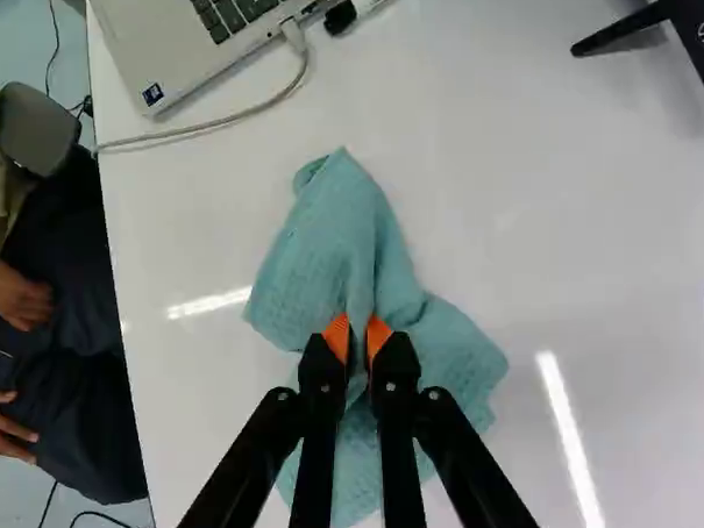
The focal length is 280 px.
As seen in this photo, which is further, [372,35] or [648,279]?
[372,35]

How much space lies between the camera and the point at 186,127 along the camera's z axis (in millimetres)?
261

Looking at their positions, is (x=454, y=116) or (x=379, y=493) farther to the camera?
(x=454, y=116)

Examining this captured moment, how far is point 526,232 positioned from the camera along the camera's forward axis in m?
0.210

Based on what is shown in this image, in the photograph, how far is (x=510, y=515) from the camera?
0.076 meters

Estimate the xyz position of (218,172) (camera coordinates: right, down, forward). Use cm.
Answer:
(-11.8, -8.0, 24.9)

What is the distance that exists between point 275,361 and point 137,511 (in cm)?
138.4

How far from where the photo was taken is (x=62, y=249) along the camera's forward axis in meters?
0.441

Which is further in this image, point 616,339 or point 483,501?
point 616,339

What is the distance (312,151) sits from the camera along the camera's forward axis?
0.793ft

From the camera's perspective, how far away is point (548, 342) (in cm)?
19.6

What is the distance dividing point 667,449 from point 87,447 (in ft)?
2.402

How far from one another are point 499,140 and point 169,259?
0.960 ft

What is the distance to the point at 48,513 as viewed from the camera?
102.7 cm

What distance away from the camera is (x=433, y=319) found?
0.195m

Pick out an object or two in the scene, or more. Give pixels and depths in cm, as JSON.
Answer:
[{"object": "green towel", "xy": [333, 242], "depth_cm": 19.7}, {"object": "table", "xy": [554, 219], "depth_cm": 20.9}]

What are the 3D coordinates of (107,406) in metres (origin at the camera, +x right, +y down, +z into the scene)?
(-0.441, 0.257, 0.484)

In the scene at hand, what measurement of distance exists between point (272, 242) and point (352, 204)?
0.247 ft
